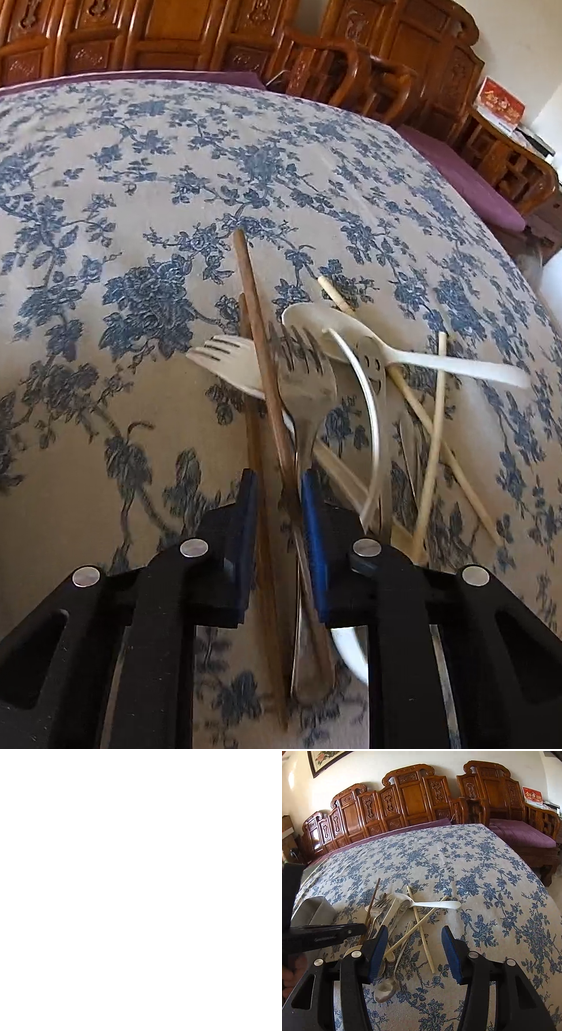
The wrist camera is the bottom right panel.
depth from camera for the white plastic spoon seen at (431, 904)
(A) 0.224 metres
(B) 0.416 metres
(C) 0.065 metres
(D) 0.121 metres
A
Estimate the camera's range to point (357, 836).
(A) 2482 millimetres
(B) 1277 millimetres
B
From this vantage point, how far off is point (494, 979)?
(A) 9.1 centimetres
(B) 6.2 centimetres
B
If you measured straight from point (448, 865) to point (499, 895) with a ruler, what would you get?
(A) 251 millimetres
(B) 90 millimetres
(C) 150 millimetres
C
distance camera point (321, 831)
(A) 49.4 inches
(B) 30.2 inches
A
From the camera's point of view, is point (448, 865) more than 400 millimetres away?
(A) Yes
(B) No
B
